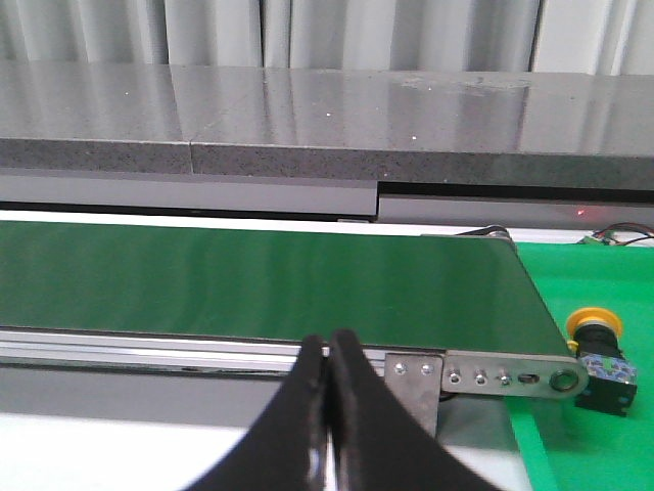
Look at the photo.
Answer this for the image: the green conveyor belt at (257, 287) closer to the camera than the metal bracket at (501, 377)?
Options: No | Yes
No

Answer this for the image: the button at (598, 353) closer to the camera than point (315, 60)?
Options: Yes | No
Yes

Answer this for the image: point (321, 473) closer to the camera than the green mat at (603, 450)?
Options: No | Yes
Yes

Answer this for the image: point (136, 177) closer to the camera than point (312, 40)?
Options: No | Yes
Yes

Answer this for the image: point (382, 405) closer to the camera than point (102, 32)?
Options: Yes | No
Yes

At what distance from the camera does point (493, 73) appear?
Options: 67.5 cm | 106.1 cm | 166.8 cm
106.1 cm

